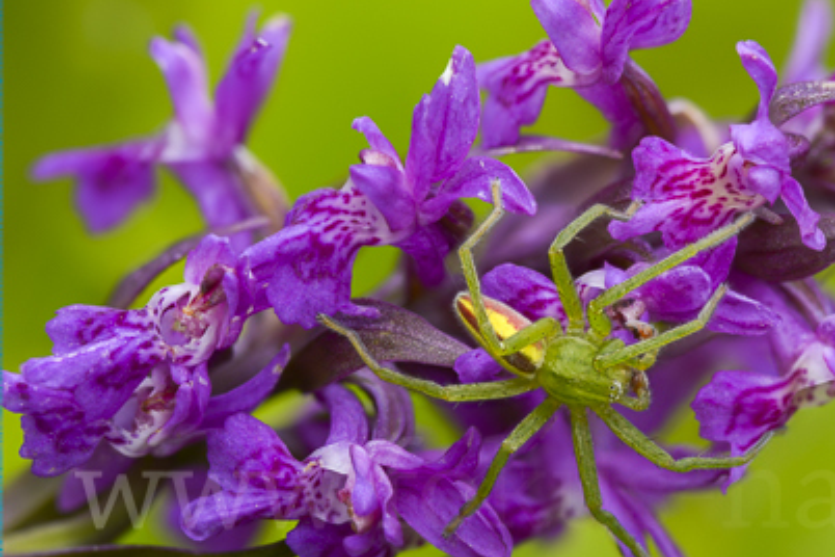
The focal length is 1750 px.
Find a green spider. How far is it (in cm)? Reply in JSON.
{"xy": [566, 364], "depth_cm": 9.2}
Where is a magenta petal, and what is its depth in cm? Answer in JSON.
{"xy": [443, 125], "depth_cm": 8.4}
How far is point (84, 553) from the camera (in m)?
0.091
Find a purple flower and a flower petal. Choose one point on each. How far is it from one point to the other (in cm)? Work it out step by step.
Purple flower: pixel (345, 499), depth ≈ 8.4 cm
Flower petal: pixel (684, 194), depth ≈ 8.5 cm
Gap in the image plane ≈ 2.2 cm
Depth gap = 8.5 - 8.4 = 0.1 cm
Straight-line distance = sqrt(gap in the image plane^2 + depth gap^2) = sqrt(2.2^2 + 0.1^2) = 2.2 cm
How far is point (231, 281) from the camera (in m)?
0.083
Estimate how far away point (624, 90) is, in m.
0.091
